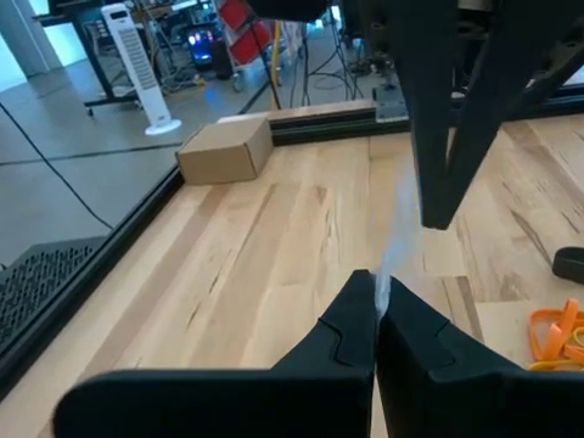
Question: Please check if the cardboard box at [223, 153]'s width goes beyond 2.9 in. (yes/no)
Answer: Yes.

